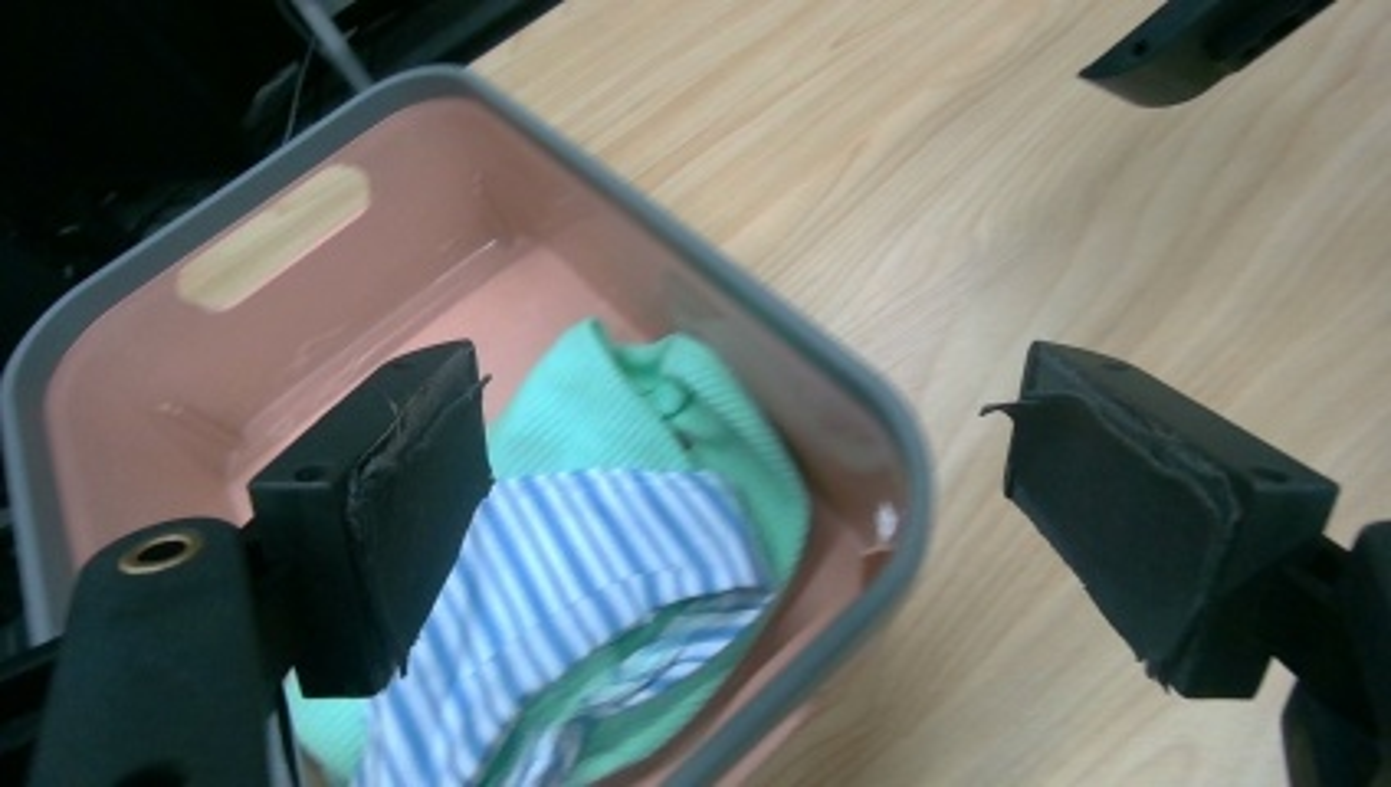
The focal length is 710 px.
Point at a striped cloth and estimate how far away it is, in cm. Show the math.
Position in the image: (595, 545)
Edges: (371, 704), (721, 483)
Apparent size = sqrt((721 - 371)^2 + (704 - 483)^2) = 414 px
Physical size ≈ 12.1 cm
Depth = focal length * physical size / apparent size = 710 * 12.1 / 414 = 20.8 cm
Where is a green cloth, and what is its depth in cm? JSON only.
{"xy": [621, 404], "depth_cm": 24.1}
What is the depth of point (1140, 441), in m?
0.077
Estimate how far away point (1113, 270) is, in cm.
26.0
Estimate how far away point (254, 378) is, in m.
0.307
